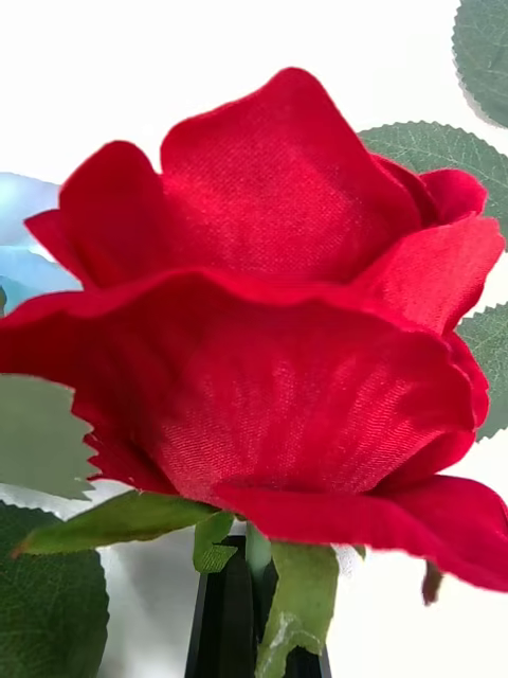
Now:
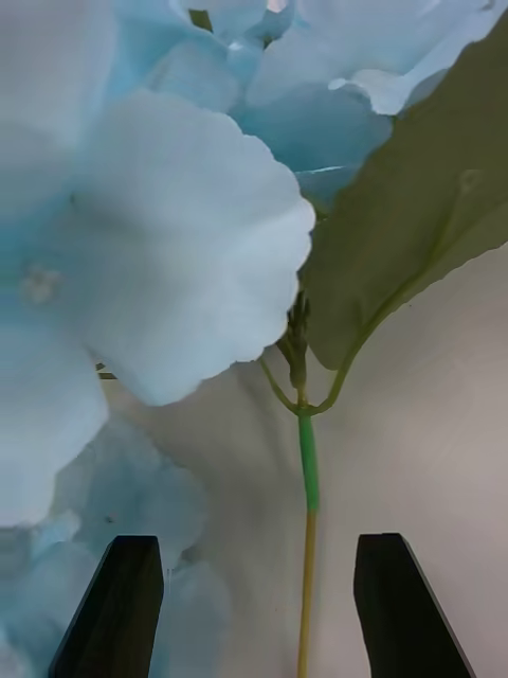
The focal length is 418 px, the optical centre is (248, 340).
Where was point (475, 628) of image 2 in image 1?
out of view
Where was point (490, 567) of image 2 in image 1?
out of view
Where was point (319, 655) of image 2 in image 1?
out of view
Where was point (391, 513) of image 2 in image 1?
out of view
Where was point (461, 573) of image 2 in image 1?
out of view
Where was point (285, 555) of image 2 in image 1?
out of view
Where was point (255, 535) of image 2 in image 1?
out of view
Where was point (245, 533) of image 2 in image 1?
out of view
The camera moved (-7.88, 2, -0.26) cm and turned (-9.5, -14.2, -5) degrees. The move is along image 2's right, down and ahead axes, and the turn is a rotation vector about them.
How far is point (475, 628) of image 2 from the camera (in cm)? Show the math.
In image 1: out of view, so can't triangulate
Depth ~ 12.3 cm
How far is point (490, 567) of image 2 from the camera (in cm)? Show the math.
In image 1: out of view, so can't triangulate
Depth ~ 12.2 cm
